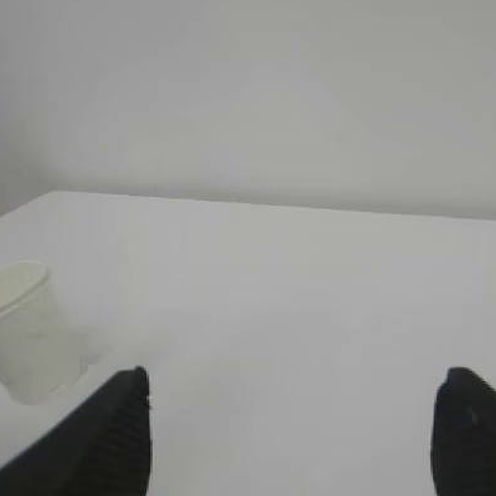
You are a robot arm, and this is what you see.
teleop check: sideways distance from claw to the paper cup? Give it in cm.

Left: 17.6 centimeters.

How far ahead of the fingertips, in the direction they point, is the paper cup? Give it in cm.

About 25.7 centimeters.

